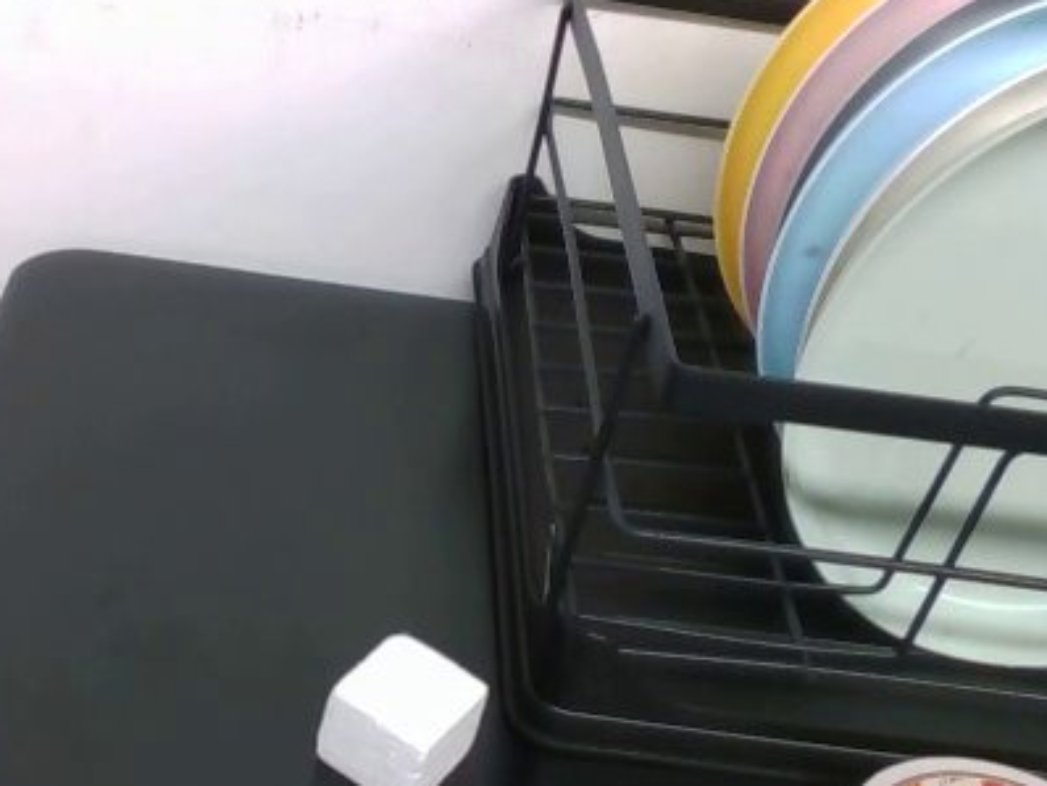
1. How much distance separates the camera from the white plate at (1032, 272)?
499 mm.
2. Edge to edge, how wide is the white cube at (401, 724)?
41 mm.
